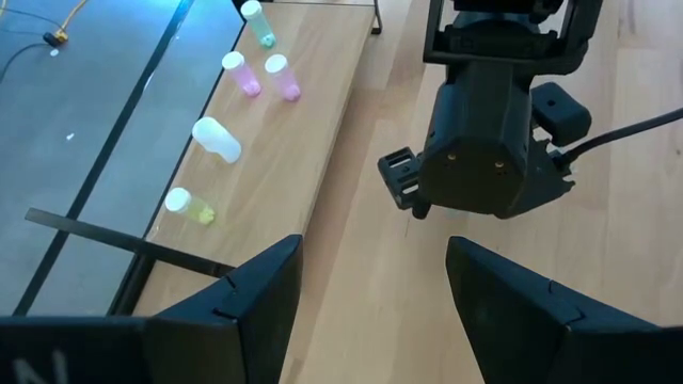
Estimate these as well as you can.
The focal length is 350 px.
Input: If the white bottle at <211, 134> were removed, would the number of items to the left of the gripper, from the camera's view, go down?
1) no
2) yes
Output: 2) yes
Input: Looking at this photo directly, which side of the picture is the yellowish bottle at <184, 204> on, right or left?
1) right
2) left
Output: 2) left
